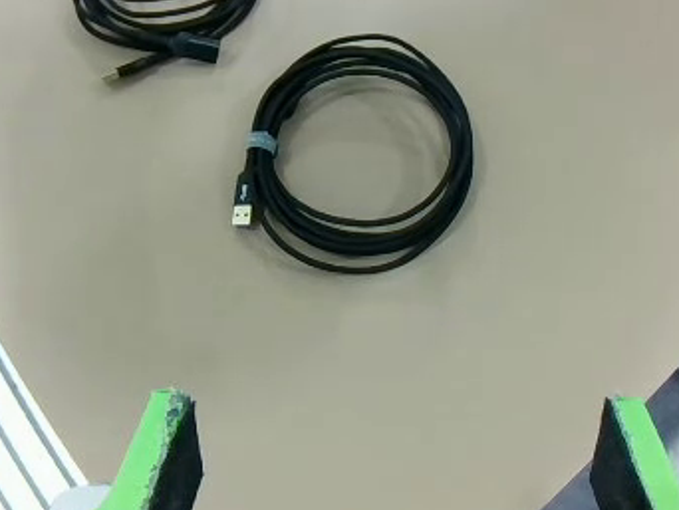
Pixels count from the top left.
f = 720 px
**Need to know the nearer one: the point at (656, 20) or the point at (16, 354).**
the point at (16, 354)

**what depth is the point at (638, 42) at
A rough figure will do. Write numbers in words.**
fifty centimetres

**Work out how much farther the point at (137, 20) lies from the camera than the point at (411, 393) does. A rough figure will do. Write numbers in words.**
eight centimetres

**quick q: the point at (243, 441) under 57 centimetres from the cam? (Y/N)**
Y

